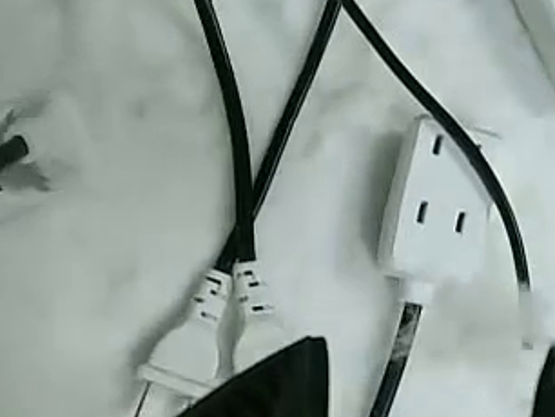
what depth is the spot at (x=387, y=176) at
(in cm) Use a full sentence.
Relative to the camera, the spot at (x=387, y=176) sits at a depth of 26.5 cm.
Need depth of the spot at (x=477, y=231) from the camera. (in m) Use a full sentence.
Seen from the camera, the spot at (x=477, y=231) lies at a depth of 0.242 m.
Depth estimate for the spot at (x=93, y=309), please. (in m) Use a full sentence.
The distance between the lens and the spot at (x=93, y=309) is 0.251 m.
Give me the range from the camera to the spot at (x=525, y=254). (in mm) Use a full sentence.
The spot at (x=525, y=254) sits 250 mm from the camera.
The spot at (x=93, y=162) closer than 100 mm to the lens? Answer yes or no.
No
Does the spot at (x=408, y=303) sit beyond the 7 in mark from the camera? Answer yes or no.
Yes
